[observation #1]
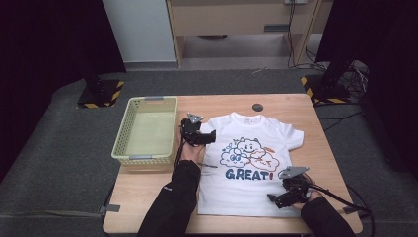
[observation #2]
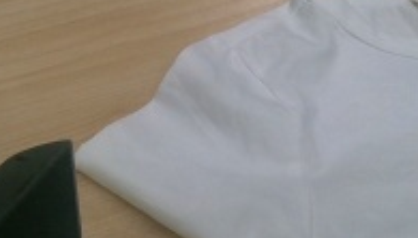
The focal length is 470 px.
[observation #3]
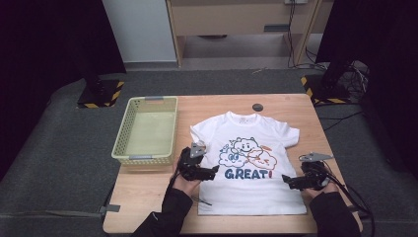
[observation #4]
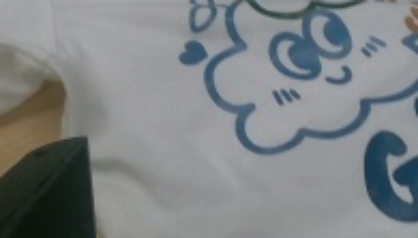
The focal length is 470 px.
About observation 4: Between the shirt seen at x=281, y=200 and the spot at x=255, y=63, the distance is 6.8 cm.
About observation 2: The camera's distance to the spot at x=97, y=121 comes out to 22.3 cm.
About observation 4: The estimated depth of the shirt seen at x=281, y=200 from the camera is 17.4 cm.
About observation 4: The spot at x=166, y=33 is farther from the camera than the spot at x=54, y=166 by 13.6 cm.
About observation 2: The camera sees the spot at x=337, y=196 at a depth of 20.2 cm.
